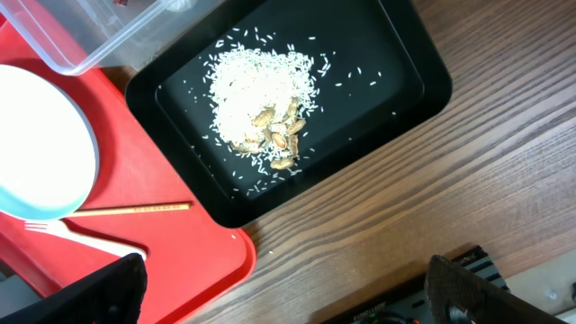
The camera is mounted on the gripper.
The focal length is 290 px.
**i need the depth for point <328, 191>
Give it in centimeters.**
About 33.9 cm

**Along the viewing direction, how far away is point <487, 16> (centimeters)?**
About 27.3 cm

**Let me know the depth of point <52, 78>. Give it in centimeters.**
About 32.9 cm

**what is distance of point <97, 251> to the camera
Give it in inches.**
About 15.4 in

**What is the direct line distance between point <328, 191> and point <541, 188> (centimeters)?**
About 23.2 cm

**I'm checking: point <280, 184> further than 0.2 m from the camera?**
Yep

